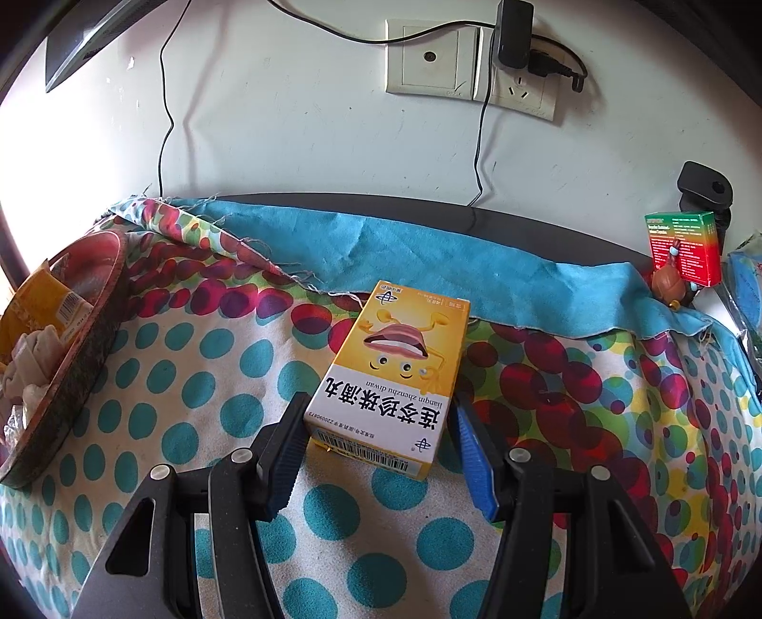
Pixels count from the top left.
Prompt: Which way should a virtual pan shift the view, left or right, so that the spotted cloth located at (218, 338) drifts toward the centre?
Response: left

Prompt: In a selfie-style mirrored version of this photo, is the wall socket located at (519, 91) on the right side?
Response: no

